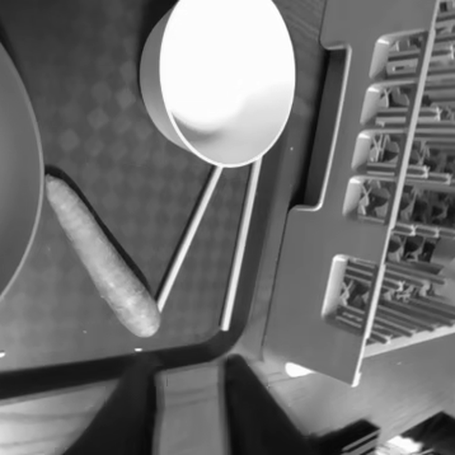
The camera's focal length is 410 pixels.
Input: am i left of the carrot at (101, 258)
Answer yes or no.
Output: No
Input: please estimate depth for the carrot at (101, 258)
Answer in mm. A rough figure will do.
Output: ~267 millimeters
